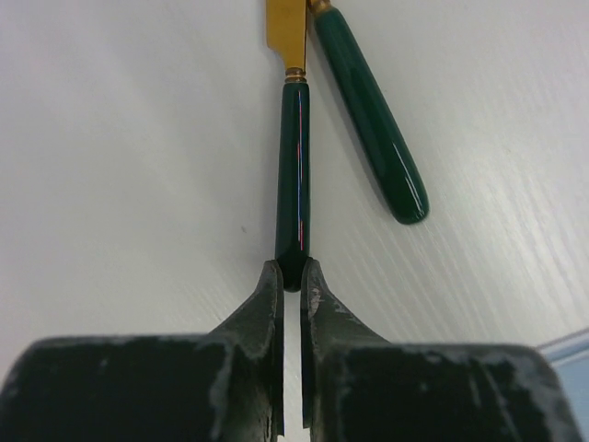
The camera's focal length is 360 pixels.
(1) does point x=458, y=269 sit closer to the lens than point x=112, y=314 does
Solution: Yes
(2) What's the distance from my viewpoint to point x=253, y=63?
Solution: Close to 13.2 cm.
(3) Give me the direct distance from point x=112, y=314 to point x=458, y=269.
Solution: approx 15.7 cm
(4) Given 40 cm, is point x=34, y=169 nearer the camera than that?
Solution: Yes
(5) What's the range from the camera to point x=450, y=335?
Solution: It's 15.1 cm away.
